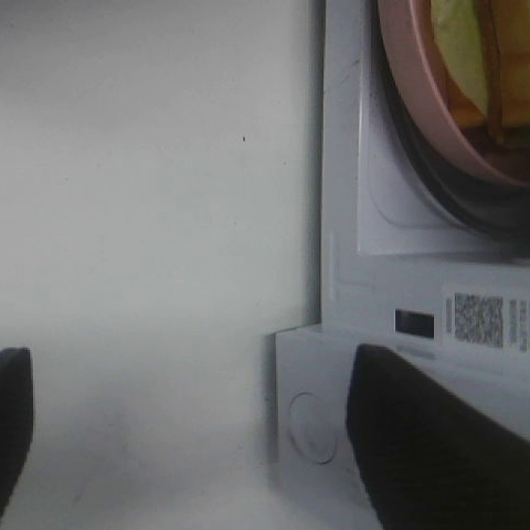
Q1. Would the sandwich near (490, 41) survive a crop that discards everything to the right of the gripper?
A1. No

Q2. If someone slid the sandwich near (490, 41) farther out on the gripper's same side, would it move left or right as seen by the camera?
A2. Right

